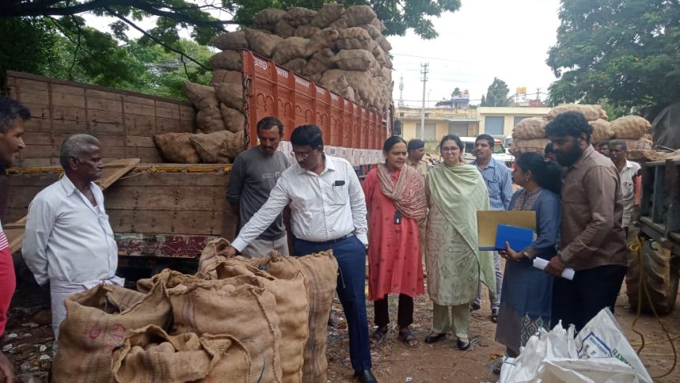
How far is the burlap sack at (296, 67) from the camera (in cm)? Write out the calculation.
Opposite edges: (283, 64), (301, 73)
Physical size ~ 30.3 cm
Apparent size = sqrt((301 - 283)**2 + (73 - 64)**2) = 20 px
Focal length ~ 460 px
Distance = focal length * physical size / apparent size = 460 * 30.3 / 20 = 696.9 cm
